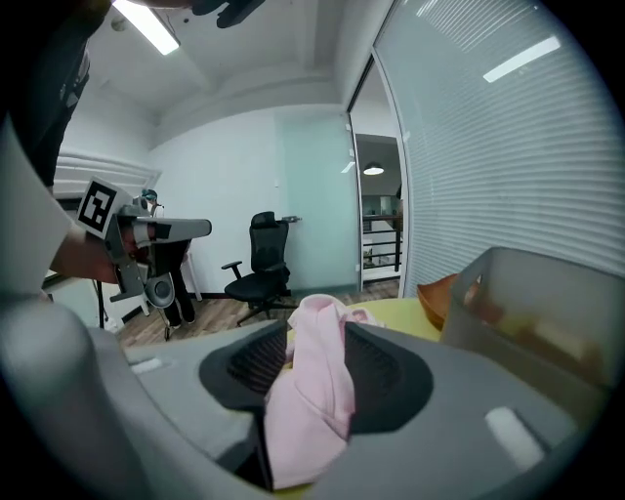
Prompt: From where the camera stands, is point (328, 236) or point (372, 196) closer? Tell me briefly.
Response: The nearer to the camera, of point (328, 236) and point (372, 196), is point (328, 236).

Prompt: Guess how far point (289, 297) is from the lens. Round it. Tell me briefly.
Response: In this image, the depth of point (289, 297) is roughly 2.0 meters.

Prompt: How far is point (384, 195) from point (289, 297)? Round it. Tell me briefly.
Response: The real-world distance between point (384, 195) and point (289, 297) is approximately 2.1 meters.

